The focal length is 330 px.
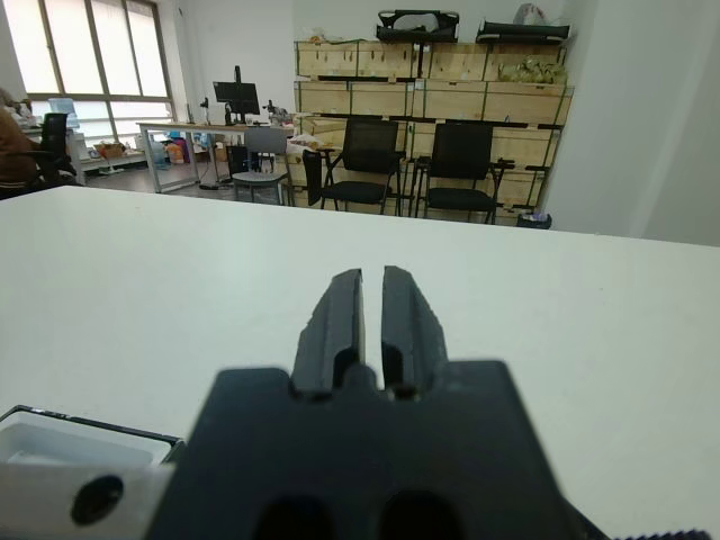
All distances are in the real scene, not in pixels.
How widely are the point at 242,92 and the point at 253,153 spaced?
2.960 ft

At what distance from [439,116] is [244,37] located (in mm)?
2754

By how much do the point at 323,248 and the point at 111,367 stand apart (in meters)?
0.300

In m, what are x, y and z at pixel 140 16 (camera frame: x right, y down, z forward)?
(-2.950, -3.479, 4.122)

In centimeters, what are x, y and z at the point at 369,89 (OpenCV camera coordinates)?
(-1.6, -176.4, 294.9)

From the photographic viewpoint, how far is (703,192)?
1.941 metres

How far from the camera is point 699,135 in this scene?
6.179 feet

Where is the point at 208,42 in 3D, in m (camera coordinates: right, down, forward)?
(-1.926, -2.924, 3.909)

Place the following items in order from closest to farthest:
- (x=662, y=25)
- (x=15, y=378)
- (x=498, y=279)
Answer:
1. (x=15, y=378)
2. (x=498, y=279)
3. (x=662, y=25)

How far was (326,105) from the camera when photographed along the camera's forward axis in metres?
3.121

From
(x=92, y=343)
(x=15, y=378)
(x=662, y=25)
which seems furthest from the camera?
(x=662, y=25)

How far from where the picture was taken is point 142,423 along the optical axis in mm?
203

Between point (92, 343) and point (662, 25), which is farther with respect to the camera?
point (662, 25)

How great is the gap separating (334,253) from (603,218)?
2604 millimetres

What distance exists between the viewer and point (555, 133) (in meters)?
2.447

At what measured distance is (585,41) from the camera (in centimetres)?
221.1

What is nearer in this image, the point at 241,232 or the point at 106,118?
the point at 241,232

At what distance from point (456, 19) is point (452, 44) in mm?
163

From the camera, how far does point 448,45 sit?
104.88 inches

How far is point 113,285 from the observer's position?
1.193 feet

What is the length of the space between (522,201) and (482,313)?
8.689 feet

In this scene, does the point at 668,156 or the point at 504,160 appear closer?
the point at 668,156

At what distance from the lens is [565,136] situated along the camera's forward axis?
7.802 feet
